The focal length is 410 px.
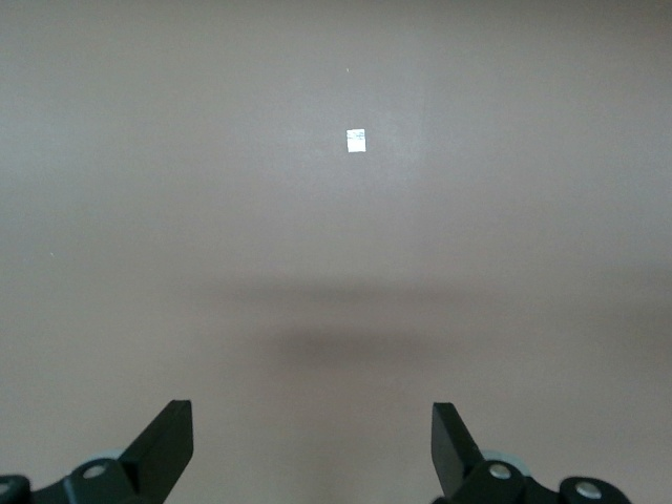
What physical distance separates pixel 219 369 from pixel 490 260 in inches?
16.78

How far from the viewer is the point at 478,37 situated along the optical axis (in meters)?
0.529

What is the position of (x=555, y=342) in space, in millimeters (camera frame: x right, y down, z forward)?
(311, 124, 581)

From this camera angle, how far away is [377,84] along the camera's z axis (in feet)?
1.781

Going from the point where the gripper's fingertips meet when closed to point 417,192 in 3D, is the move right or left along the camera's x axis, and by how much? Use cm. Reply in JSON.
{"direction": "right", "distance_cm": 11.8}

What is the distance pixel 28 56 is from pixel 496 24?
0.635 metres

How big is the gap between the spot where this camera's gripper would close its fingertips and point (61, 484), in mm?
86

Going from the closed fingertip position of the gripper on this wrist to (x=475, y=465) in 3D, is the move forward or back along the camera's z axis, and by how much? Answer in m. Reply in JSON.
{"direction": "back", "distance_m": 0.052}

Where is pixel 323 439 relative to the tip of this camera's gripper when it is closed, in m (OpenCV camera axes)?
(-0.013, 0.217, 0.454)

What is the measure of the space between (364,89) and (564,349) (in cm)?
46.1

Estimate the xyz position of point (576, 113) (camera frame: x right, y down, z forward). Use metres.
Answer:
(0.316, -0.190, 0.537)

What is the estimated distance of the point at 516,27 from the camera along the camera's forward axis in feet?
1.722

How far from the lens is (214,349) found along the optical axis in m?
0.606

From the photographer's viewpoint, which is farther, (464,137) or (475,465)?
(464,137)

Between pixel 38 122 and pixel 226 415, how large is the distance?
1.654 feet

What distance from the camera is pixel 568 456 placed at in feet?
1.981

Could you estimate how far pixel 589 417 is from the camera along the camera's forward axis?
594 millimetres

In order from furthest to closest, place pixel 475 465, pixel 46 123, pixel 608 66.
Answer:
pixel 46 123 → pixel 608 66 → pixel 475 465

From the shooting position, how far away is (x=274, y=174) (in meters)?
0.566

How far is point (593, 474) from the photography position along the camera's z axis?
605mm

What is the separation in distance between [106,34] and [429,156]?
1.547 ft

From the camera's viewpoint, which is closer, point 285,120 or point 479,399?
point 285,120

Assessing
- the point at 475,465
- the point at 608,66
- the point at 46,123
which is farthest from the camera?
the point at 46,123

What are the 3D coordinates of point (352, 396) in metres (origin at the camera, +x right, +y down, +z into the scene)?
(0.019, 0.209, 0.607)

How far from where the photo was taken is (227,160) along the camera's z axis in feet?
1.858

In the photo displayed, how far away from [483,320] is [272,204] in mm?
343
